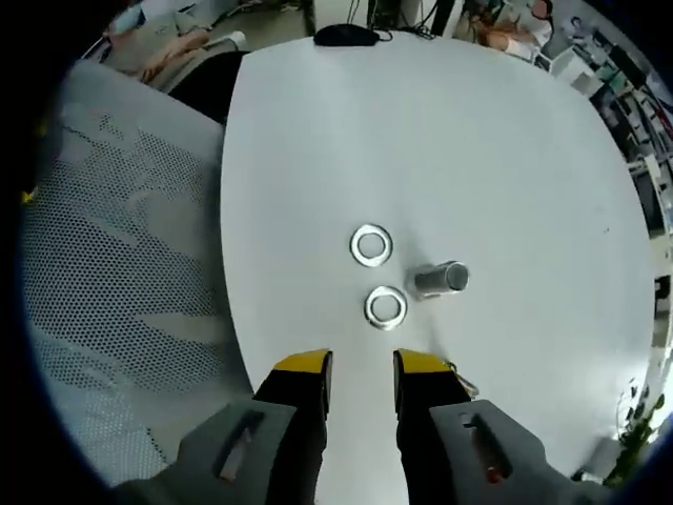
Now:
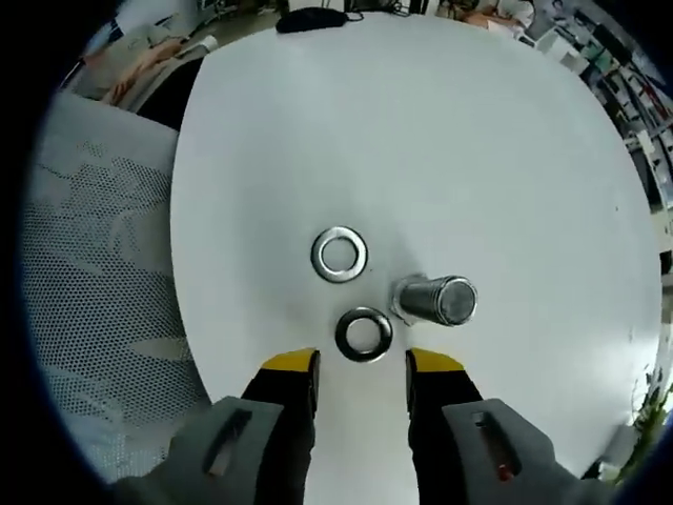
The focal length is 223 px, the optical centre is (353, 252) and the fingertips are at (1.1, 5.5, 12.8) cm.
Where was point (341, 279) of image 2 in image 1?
[371, 264]
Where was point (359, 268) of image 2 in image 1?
[385, 257]
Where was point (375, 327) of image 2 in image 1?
[394, 301]
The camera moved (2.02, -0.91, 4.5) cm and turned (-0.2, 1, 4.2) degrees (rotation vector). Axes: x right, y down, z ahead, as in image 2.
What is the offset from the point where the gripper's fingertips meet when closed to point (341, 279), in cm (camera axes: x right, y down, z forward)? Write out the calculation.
Same point in image 1: (371, 264)
Lens distortion: small
Corrected for the turn = (371, 264) rotated by (0.2, -1, -4.2) degrees = (368, 262)
Disparity in x = 368 - 341 = 27 px
Pixels from centre = 368 - 353 = 15 px
Depth = (focal length * move right - pixels from centre * move ahead) / disparity = (223 * 2.02 - 15 * 4.5) / 27 = (450.46 - 67.5) / 27 = 382.96 / 27 = 14.2 cm
Right of the camera = (x - centre x) * depth / focal length = (341 - 353) * 14.2 / 223 = -0.8 cm
Down from the camera = (y - centre y) * depth / focal length = (279 - 252) * 14.2 / 223 = 1.7 cm
From the fingertips = (right, down, depth) - fingertips = (-0.8, 1.7, 14.2) - (1.1, 5.5, 12.8) = (-1.9, -3.8, 1.4) cm
Is that point where the fingertips would close? no
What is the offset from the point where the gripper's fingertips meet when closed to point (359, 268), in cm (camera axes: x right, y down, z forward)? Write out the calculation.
Same point in image 1: (385, 257)
Lens distortion: small
Corrected for the turn = (385, 257) rotated by (0.2, -1, -4.2) degrees = (381, 254)
Disparity in x = 381 - 359 = 22 px
Pixels from centre = 381 - 353 = 28 px
Depth = (focal length * move right - pixels from centre * move ahead) / disparity = (223 * 2.02 - 28 * 4.5) / 22 = (450.46 - 126) / 22 = 324.46 / 22 = 14.7 cm
Right of the camera = (x - centre x) * depth / focal length = (359 - 353) * 14.7 / 223 = 0.4 cm
Down from the camera = (y - centre y) * depth / focal length = (268 - 252) * 14.7 / 223 = 1.1 cm
From the fingertips = (right, down, depth) - fingertips = (0.4, 1.1, 14.7) - (1.1, 5.5, 12.8) = (-0.7, -4.4, 1.9) cm
Is that point where the fingertips would close? no
